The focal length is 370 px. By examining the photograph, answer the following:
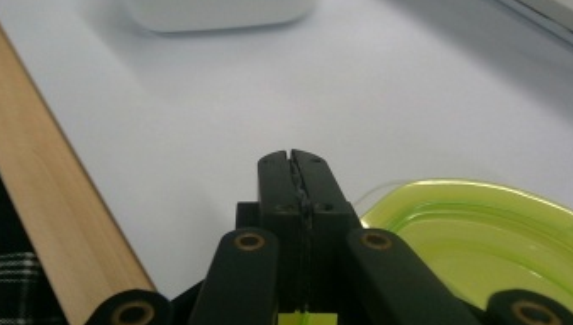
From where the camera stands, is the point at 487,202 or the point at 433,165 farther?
the point at 433,165

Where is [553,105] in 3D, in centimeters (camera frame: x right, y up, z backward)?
(13.4, 2.9, -19.5)

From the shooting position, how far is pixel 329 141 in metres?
0.189

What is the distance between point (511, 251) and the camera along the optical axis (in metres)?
0.149

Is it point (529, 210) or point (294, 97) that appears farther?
point (294, 97)

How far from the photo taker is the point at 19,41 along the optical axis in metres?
0.222

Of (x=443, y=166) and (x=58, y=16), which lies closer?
(x=443, y=166)

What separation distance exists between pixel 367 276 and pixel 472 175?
13.9cm

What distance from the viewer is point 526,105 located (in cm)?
19.5

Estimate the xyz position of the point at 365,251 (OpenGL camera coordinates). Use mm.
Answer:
(14, -16, -69)

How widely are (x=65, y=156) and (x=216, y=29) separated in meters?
0.118

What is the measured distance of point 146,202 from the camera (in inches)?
6.96

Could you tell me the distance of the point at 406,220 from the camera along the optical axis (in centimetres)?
15.8

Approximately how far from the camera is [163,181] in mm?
181

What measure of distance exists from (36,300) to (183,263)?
0.089 metres

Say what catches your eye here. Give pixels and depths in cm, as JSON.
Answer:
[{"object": "translucent yellow-green lid", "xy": [492, 237], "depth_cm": 15.2}]

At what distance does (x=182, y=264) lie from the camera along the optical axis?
0.540ft

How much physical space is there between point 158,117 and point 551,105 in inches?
8.00
